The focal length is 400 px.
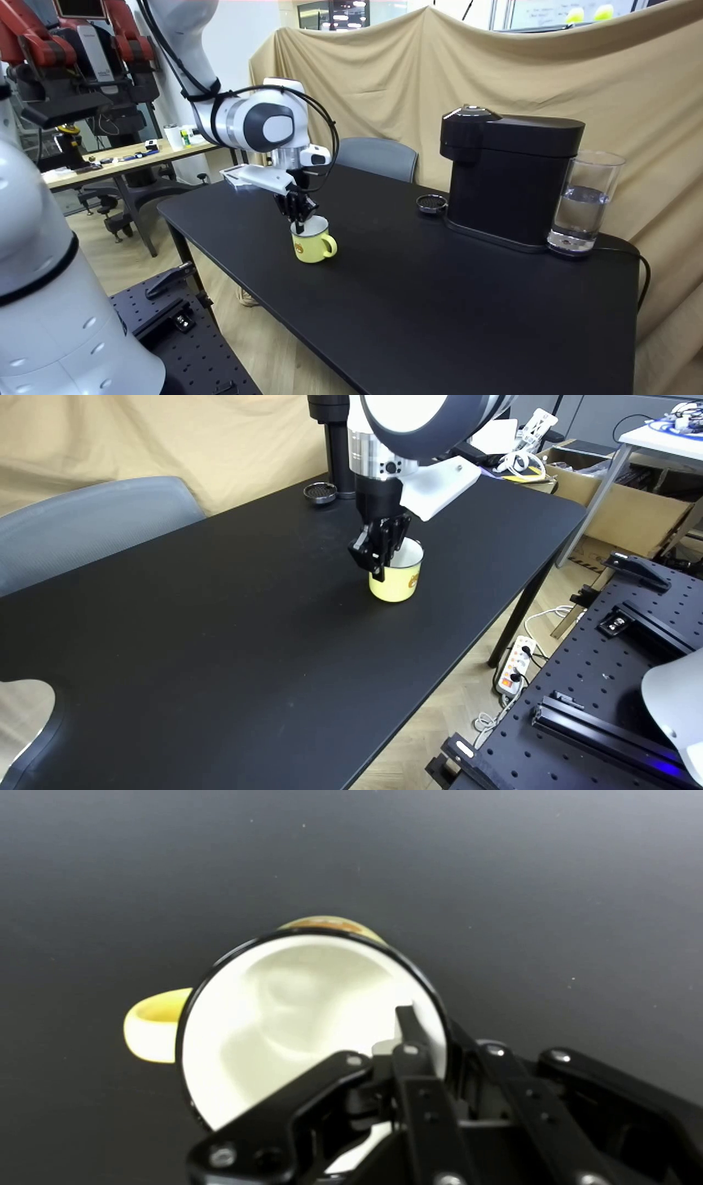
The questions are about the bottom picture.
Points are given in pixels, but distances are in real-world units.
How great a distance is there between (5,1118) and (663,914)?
0.392m

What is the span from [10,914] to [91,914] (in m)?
0.040

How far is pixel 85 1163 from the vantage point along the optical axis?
0.250m

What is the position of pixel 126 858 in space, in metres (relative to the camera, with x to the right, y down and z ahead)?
(-0.111, -0.064, 0.197)

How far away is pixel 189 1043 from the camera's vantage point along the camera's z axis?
143 millimetres

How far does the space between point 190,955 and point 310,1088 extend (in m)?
0.138

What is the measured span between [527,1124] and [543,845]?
6.58 inches

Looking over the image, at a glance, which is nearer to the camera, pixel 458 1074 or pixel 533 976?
pixel 458 1074

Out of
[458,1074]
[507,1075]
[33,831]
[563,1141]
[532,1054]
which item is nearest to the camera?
[563,1141]

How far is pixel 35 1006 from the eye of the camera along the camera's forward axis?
218 millimetres

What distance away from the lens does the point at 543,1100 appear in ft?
0.313

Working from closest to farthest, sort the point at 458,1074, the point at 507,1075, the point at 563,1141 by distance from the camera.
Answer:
1. the point at 563,1141
2. the point at 507,1075
3. the point at 458,1074

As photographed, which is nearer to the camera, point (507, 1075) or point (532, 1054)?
point (507, 1075)

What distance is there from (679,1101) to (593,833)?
15.3 centimetres

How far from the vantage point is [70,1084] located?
0.233 metres

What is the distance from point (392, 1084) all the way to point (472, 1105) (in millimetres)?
29

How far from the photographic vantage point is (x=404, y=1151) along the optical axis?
8.7 cm

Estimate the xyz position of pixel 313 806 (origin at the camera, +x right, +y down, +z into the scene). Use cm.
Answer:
(-1.9, -8.8, 19.4)

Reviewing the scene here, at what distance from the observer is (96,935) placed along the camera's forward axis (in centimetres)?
20.8

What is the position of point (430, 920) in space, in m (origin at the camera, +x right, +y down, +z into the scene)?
(0.040, -0.037, 0.214)

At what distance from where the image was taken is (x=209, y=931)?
21.0cm

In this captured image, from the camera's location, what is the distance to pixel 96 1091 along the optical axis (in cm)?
23.6

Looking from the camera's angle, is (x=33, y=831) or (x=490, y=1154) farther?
(x=33, y=831)
